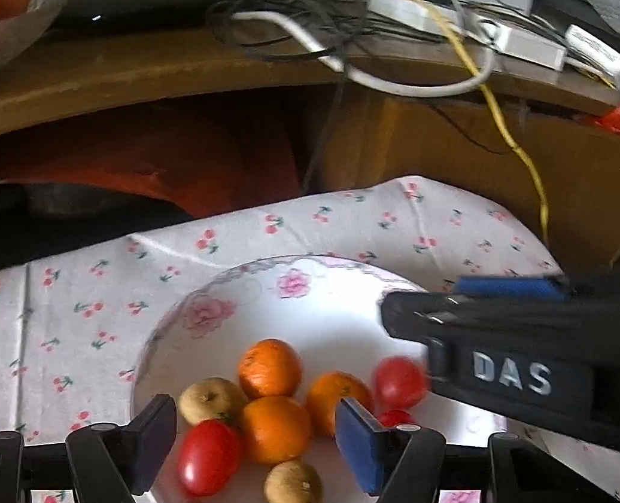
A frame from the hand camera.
measured distance the spot at <21, 412> to the group @ <276, 429>	5.7 inches
depth reading for the group @ <276, 429>	7.1 inches
true distance the spot at <270, 93> to the spot at <60, 161>	10.7 inches
spatial distance the spot at <246, 363> to the spot at <116, 27>	10.8 inches
the spot at <164, 45> depth (from camera)	10.4 inches
measured depth of the spot at <116, 27>	11.7 inches
the spot at <289, 39> / the spot at <164, 45> distance	3.3 inches
the spot at <21, 412> range from camera	7.7 inches
